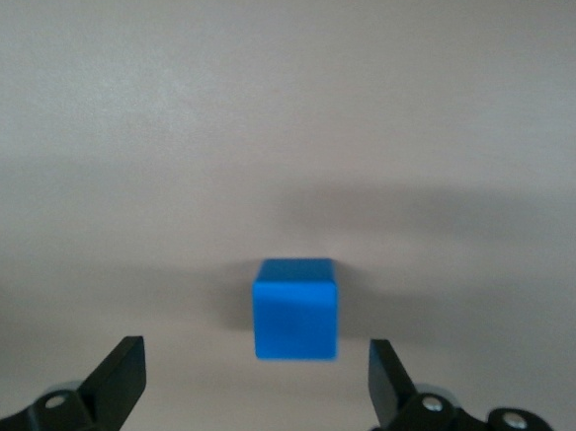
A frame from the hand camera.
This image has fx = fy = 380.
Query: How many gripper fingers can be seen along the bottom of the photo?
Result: Two fingers
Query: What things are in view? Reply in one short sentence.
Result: A blue cube sits on a plain pale grey surface, with two black gripper fingers at the lower edges.
Query: Find the depth of pixel (73, 162). Give it in metres. Answer in JSON.
Result: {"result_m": 0.267}
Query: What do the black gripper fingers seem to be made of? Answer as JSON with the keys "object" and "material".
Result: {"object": "black gripper fingers", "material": "plastic or painted metal"}
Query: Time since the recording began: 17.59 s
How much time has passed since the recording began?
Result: 17.59 s
